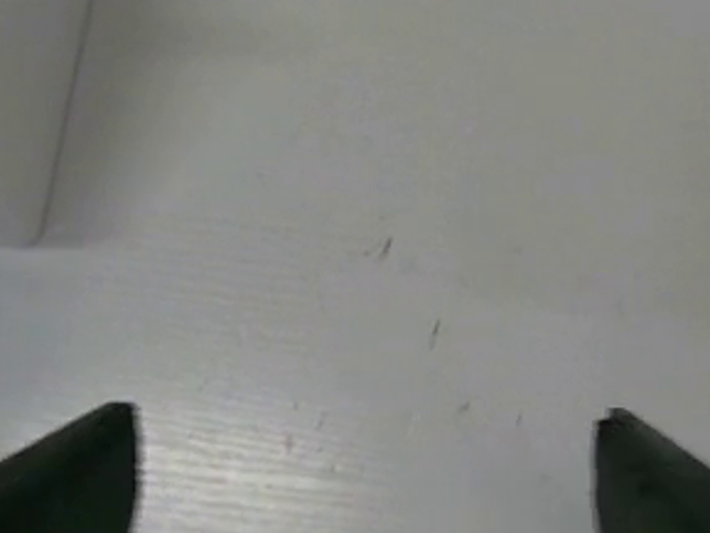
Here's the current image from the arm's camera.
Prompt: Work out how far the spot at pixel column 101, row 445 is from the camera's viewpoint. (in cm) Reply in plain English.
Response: Estimated at 13.3 centimeters.

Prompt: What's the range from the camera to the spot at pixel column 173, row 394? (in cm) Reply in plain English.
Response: About 35.9 centimeters.

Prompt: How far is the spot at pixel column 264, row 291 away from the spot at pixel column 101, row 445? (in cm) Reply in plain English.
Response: It's about 23.0 centimeters.

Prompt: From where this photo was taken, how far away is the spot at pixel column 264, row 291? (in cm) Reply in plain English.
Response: That's 36.2 centimeters.

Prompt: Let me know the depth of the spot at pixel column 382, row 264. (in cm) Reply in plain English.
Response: I'd estimate 35.7 centimeters.

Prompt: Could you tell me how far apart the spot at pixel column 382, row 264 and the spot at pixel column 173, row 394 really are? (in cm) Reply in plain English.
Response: The distance is about 9.1 centimeters.

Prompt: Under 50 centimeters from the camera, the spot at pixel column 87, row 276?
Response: yes

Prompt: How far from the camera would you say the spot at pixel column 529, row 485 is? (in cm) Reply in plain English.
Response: 32.9 centimeters, roughly.

